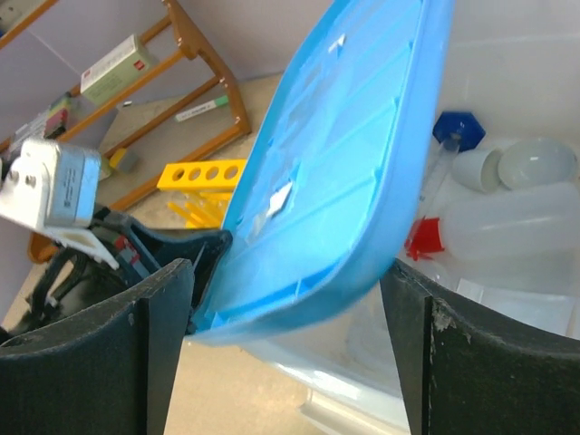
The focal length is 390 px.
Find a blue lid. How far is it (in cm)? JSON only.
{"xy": [318, 217], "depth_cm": 19.2}
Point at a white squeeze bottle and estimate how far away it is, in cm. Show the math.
Position in the image: (518, 222)
Endpoints: (490, 195), (500, 257)
Size in pixels = √((500 - 490)² + (257 - 195)²) = 63 px
Actual size ≈ 5.9 cm
Depth = focal length · actual size / size in pixels = 390 · 5.9 / 63 = 36.5 cm
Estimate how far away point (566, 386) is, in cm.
5.1
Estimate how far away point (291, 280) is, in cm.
18.5
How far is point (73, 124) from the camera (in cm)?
62.9
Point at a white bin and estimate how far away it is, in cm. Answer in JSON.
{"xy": [555, 63], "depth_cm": 31.4}
